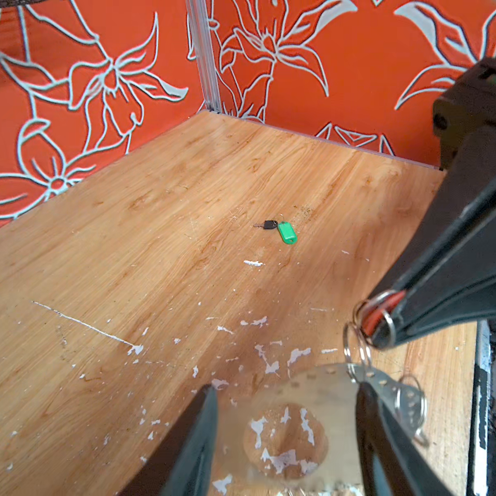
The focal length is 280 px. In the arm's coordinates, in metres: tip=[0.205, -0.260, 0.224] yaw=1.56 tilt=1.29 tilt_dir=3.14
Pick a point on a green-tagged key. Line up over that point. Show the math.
Green-tagged key: at (284, 228)
Going straight down, the gripper lands at: (288, 494)
Error right in the picture ≈ 0.000 m
Error up in the picture ≈ 0.312 m
Picture right, in the arm's axes = (cos(yaw), sin(yaw)) = (cos(1.56), sin(1.56)) = (0.011, 1.000)
Picture up, in the arm's axes = (-sin(yaw), cos(yaw)) = (-1.000, 0.011)
Move = error right · picture right + error up · picture up = 0.000 · (0.011, 1.000) + 0.312 · (-1.000, 0.011) = (-0.312, 0.003) m
Target = tip + move = (0.205, -0.260) + (-0.312, 0.003) = (-0.107, -0.257) m
Length of the move = √((-0.312)² + 0.003²) = 0.312 m
Lined up before moving (within 0.02 m)? 0.312 ≥ 0.02, so no
